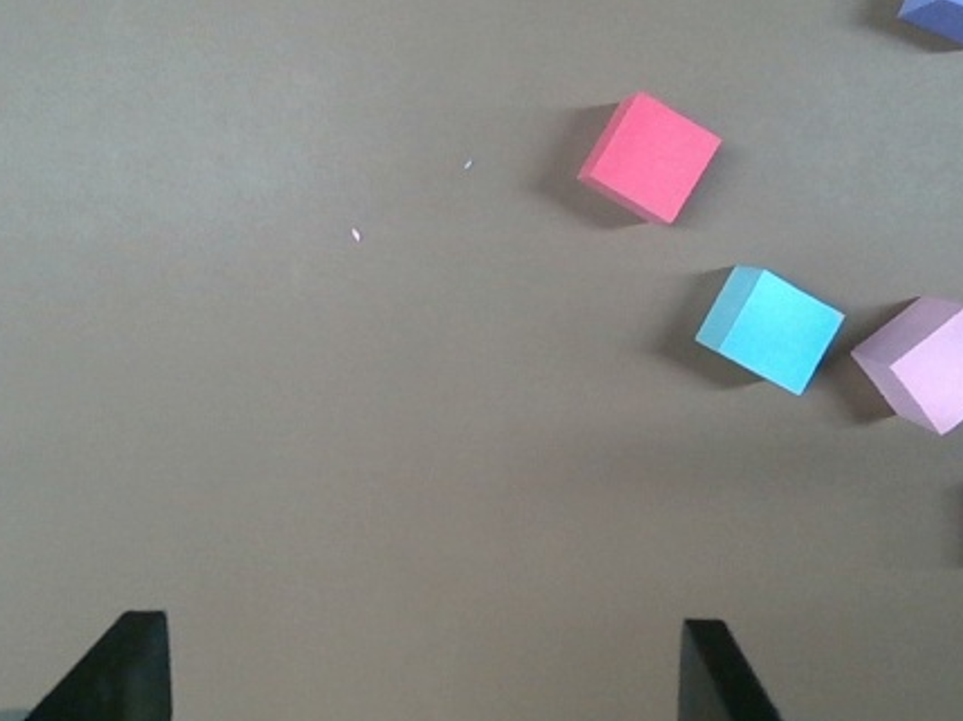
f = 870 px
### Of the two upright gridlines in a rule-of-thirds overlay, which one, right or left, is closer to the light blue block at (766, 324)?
right

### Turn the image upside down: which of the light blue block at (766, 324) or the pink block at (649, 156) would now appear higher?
the light blue block

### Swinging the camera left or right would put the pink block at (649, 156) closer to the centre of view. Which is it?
right

